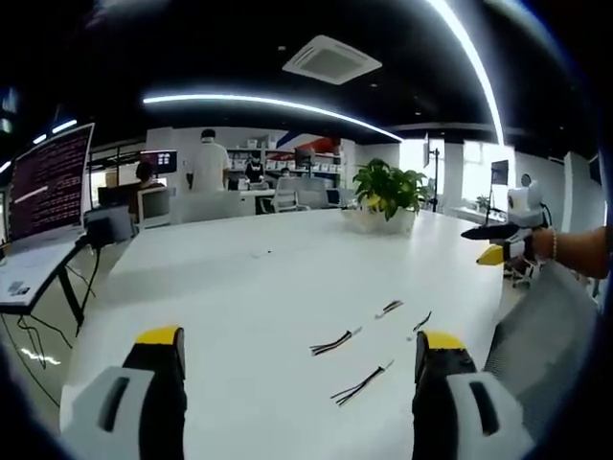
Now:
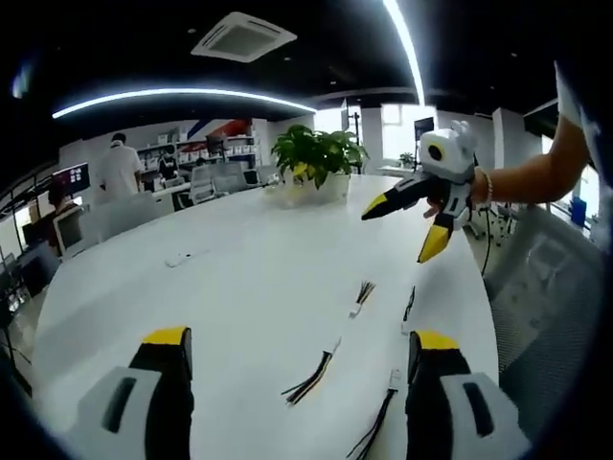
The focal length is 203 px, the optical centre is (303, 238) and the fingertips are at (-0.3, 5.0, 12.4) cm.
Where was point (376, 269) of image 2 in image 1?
[410, 293]
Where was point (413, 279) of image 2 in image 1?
[435, 306]
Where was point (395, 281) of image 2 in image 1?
[421, 304]
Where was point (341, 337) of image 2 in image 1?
[362, 327]
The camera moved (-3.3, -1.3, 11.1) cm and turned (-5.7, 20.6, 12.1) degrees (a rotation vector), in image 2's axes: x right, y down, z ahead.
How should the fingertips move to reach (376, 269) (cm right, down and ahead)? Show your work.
Same point in image 1: (410, 293)
Lens distortion: too large to triangulate
Depth ≈ 33.4 cm
Right of the camera ≈ 12.7 cm
Down from the camera ≈ 5.5 cm
From the fingertips = (right, down, depth) − fingertips = (12.7, 5.5, 33.4) − (-0.3, 5.0, 12.4) = (13.0, 0.5, 21.0) cm
If I closed now, would that point be between the fingertips? no
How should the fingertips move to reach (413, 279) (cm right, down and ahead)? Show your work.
Same point in image 1: (435, 306)
Lens distortion: too large to triangulate
Depth ≈ 29.6 cm
Right of the camera ≈ 18.2 cm
Down from the camera ≈ 6.8 cm
From the fingertips = (right, down, depth) − fingertips = (18.2, 6.8, 29.6) − (-0.3, 5.0, 12.4) = (18.5, 1.8, 17.2) cm
If I closed now, would that point be between the fingertips? no
